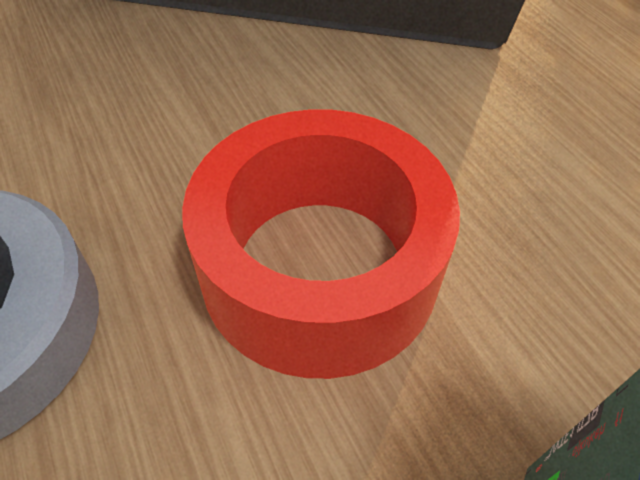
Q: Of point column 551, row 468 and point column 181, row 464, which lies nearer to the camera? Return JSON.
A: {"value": "point column 551, row 468"}
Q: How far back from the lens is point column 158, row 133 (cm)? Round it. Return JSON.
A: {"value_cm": 32}
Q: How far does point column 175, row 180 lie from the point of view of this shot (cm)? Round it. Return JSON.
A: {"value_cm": 30}
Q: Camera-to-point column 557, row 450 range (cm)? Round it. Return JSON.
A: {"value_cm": 18}
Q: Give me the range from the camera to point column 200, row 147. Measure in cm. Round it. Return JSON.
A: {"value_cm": 31}
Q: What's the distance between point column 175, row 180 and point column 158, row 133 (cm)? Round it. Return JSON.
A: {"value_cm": 4}
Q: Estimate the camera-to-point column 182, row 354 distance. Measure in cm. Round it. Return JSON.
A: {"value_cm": 24}
